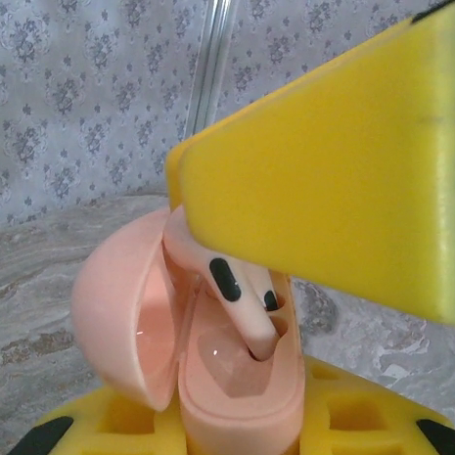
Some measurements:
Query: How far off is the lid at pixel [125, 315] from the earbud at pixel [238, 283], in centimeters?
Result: approx 1.9 centimeters
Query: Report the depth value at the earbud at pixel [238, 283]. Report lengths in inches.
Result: Depth: 2.5 inches.
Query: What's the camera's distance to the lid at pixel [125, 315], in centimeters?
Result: About 5.3 centimeters from the camera.
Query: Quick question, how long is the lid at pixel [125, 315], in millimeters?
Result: About 29 millimeters.
